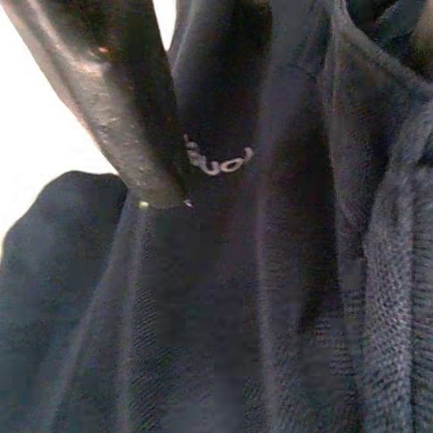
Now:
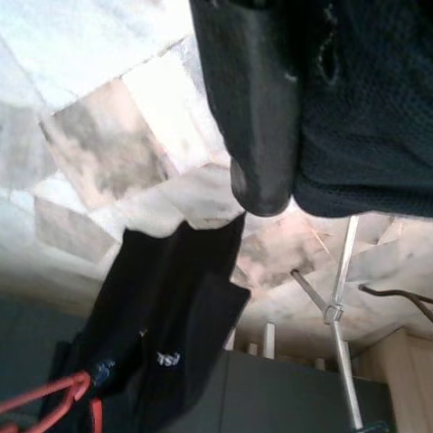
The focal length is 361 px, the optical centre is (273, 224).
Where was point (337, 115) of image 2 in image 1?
moved
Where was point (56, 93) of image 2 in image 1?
out of view
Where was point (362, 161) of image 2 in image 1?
moved
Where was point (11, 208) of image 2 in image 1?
out of view
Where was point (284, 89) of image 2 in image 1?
moved
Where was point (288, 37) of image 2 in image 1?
moved
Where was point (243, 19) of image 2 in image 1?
moved
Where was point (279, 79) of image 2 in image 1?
moved
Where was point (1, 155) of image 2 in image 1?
out of view
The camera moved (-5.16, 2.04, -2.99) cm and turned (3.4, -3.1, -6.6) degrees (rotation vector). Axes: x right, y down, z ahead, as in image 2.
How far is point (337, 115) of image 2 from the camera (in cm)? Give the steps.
In image 1: it moved, so can't triangulate
Depth ~ 7.3 cm
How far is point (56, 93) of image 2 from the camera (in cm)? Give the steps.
In image 1: out of view, so can't triangulate
Depth ~ 85.4 cm
